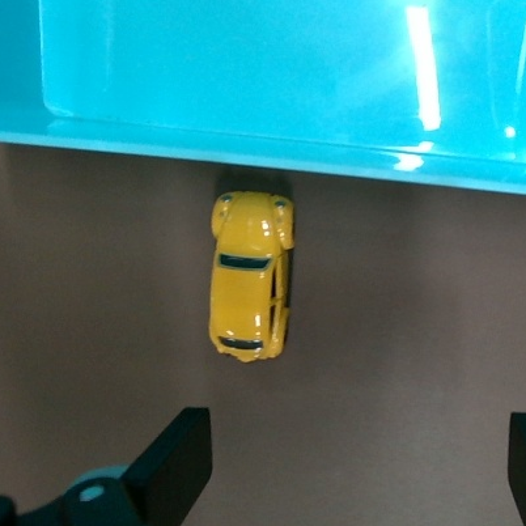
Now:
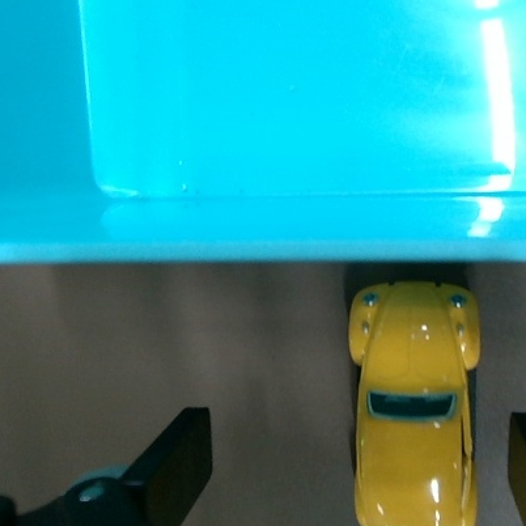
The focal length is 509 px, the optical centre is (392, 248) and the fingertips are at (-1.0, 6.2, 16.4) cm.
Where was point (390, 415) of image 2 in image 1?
[231, 267]
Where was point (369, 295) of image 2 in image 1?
[227, 196]
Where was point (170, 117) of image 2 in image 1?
[100, 65]
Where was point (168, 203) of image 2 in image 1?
[96, 123]
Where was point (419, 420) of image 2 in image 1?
[247, 270]
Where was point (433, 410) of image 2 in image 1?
[256, 265]
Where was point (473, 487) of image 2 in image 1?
[281, 319]
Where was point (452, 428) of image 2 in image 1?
[266, 277]
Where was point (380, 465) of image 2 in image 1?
[223, 296]
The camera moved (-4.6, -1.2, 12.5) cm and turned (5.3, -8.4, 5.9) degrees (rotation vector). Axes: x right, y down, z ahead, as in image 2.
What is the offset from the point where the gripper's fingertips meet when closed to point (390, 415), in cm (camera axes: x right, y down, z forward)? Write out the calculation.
Same point in image 1: (231, 267)
Lens distortion: small
With the camera's turn undone = (231, 267) rotated by (-5.3, 8.4, -5.9) degrees = (314, 325)
Parallax in y = 325 - 415 = -90 px
Pixels from centre = 325 - 248 = 77 px
Depth = (focal length * move down - pixels from centre * move ahead) / parallax = (509 * (-1.2) - 77 * 12.5) / (-90) = (-610.8 - 962.5) / (-90) = -1573.3 / (-90) = 17.5 cm
Right of the camera = (x - centre x) * depth / focal length = (390 - 392) * 17.5 / 509 = -0.1 cm
Down from the camera = (y - centre y) * depth / focal length = (415 - 248) * 17.5 / 509 = 5.7 cm
Offset = (right, down, depth) - fingertips = (-0.1, 5.7, 17.5) - (-1.0, 6.2, 16.4) = (0.9, -0.5, 1.1) cm
Is that point where the fingertips would close? maybe
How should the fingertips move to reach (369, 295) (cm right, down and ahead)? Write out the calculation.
Same point in image 1: (227, 196)
Lens distortion: small
With the camera's turn undone = (227, 196) rotated by (-5.3, 8.4, -5.9) degrees = (305, 257)
Parallax in x = 305 - 369 = -64 px
Pixels from centre = 305 - 392 = -87 px
Depth = (focal length * move right - pixels from centre * move ahead) / parallax = (509 * (-4.6) - (-87) * 12.5) / (-64) = (-2341.4 - (-1087.5)) / (-64) = -1253.9 / (-64) = 19.6 cm
Right of the camera = (x - centre x) * depth / focal length = (369 - 392) * 19.6 / 509 = -0.9 cm
Down from the camera = (y - centre y) * depth / focal length = (295 - 248) * 19.6 / 509 = 1.8 cm
Offset = (right, down, depth) - fingertips = (-0.9, 1.8, 19.6) - (-1.0, 6.2, 16.4) = (0.1, -4.4, 3.2) cm
Is that point where the fingertips would close? no
